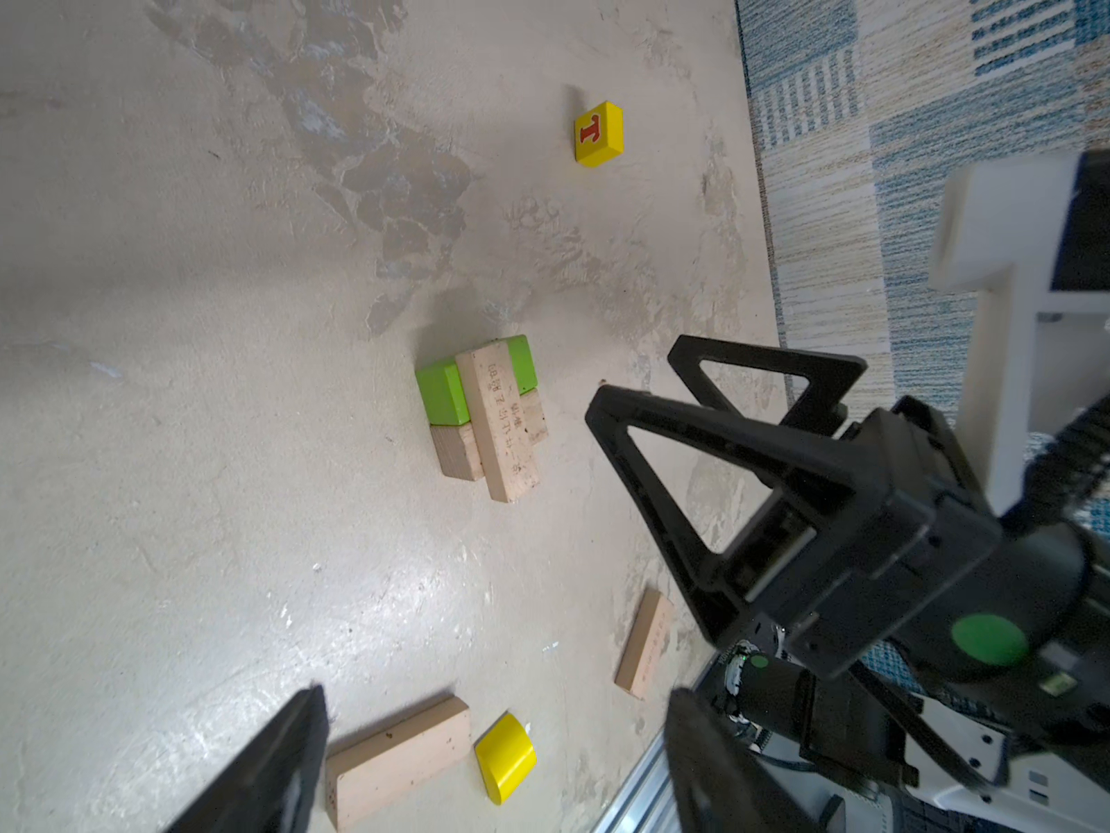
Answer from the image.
For horizontal centring in the image, the tan plank at (372, 773) has to move to the right.
The translation of the tan plank at (372, 773) that puts it where the green brick at (437, 377) is, in camera coordinates, is 0.028 meters to the right, 0.176 meters up and 0.021 meters forward.
